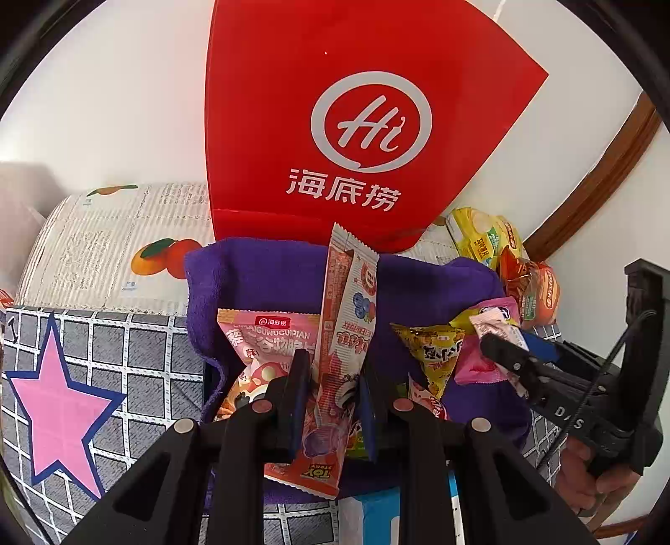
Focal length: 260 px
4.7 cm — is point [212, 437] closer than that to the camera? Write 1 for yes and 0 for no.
0
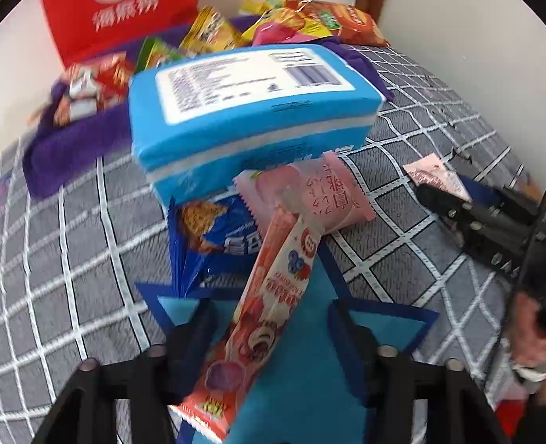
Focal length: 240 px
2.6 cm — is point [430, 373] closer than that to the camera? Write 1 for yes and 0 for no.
0
